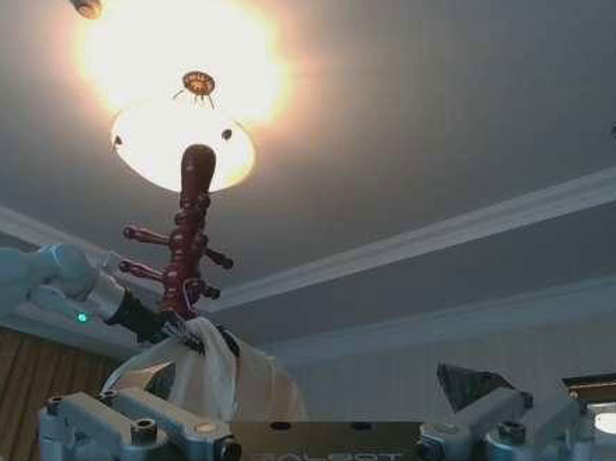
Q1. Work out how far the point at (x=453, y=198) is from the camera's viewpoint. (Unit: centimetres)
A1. about 307.7 cm

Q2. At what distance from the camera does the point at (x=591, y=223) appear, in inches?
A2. about 117.5 in

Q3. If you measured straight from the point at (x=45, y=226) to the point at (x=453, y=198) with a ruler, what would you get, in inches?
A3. about 107.0 in

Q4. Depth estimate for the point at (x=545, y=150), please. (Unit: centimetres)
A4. about 265.8 cm

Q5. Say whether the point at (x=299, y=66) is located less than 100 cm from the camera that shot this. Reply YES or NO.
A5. NO

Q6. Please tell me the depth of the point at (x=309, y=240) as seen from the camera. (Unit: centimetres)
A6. about 364.7 cm

